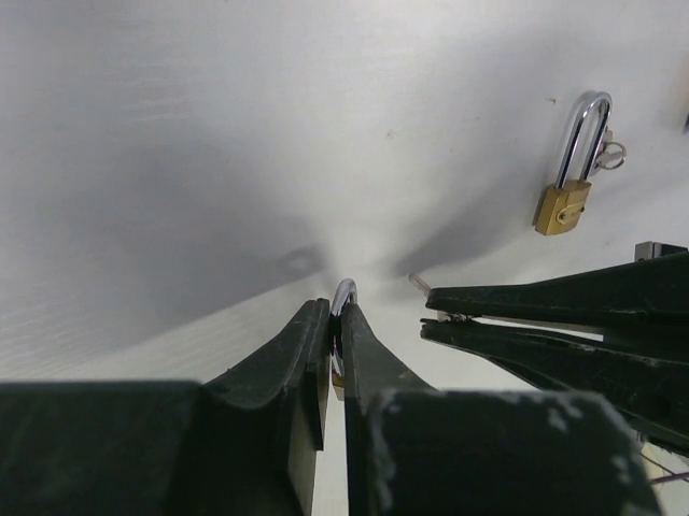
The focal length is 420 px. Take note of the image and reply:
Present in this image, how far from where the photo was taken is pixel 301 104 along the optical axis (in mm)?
130

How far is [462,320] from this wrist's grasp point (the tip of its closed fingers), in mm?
54

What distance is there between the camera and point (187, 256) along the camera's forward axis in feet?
0.443

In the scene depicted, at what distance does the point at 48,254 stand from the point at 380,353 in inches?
3.67

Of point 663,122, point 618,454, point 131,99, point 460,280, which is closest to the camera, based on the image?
point 618,454

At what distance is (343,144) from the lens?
145 mm

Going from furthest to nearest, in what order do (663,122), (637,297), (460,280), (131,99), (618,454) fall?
(663,122)
(460,280)
(637,297)
(131,99)
(618,454)

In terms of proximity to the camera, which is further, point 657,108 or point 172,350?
point 657,108

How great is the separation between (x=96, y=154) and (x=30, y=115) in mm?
15

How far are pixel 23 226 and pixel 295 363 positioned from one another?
0.081 meters

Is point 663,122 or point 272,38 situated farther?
point 663,122

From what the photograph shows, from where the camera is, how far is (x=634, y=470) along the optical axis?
0.031 meters

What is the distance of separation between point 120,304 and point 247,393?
0.083 metres

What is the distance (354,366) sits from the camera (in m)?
0.087

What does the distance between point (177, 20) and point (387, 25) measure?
0.064 m

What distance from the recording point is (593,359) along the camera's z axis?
0.132m

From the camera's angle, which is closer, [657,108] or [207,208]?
[207,208]

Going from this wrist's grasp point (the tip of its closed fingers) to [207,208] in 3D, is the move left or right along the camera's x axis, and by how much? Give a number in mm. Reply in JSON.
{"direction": "left", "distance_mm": 40}

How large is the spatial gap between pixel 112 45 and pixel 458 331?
14.0 centimetres

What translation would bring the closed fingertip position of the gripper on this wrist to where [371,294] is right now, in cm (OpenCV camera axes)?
(1.5, -0.2, 4.3)

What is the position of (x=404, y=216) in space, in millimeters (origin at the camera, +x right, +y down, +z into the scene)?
(23, -19, 179)

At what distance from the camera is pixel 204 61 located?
0.110 m

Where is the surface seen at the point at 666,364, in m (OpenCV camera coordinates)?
(0.091, 0.029, 0.119)

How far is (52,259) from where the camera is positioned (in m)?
0.114

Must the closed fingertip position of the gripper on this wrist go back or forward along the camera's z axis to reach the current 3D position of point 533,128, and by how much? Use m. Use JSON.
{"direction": "forward", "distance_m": 0.045}

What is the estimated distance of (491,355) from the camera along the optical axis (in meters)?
0.154

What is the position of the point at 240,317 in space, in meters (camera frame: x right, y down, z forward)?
(-0.041, 0.021, 0.159)
